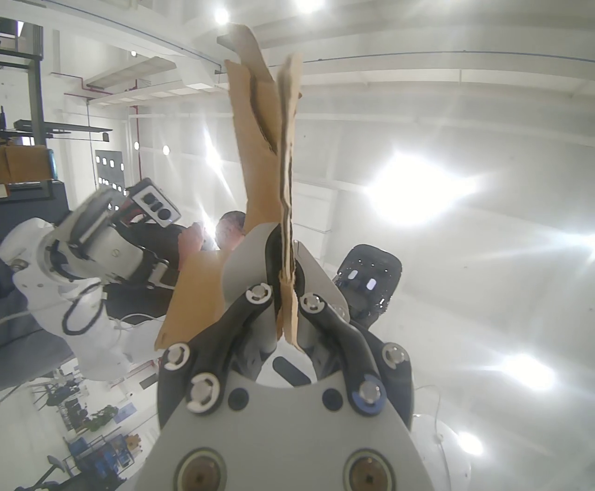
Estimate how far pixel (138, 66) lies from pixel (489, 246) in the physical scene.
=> around 25.0 ft
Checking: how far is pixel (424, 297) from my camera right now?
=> around 12.3 ft
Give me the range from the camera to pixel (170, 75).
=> around 15.7 ft
